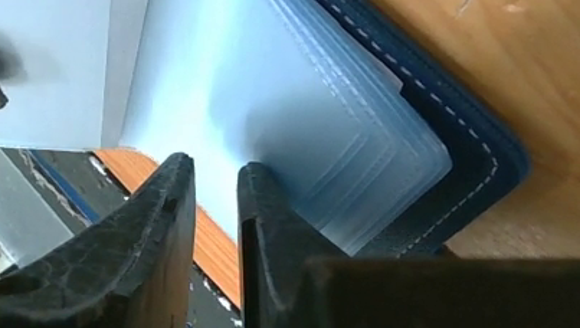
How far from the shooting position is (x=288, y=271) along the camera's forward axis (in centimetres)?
8.4

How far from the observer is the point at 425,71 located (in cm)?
9.5

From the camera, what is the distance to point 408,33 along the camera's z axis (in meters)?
0.098

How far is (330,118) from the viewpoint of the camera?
0.113 m

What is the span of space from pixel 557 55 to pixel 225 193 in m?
0.093

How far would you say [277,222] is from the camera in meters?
0.104

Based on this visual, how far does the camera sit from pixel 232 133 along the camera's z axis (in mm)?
139

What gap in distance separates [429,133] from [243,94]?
0.043 meters

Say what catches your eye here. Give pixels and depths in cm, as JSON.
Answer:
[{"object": "sleeves", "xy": [271, 84], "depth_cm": 11.9}]

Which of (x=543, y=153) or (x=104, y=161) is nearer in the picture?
(x=543, y=153)

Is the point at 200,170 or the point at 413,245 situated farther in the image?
the point at 200,170

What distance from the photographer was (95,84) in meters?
0.147

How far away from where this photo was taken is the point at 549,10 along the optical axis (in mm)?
80

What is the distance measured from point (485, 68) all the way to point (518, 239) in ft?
0.109

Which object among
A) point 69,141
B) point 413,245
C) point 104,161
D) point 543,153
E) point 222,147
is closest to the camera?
point 543,153

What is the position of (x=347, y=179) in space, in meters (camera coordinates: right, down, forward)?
(0.011, 0.003, 0.118)

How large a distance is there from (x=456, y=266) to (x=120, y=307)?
4.3 cm

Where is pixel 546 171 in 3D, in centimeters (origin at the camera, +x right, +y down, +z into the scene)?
(3.8, 0.1, 9.7)
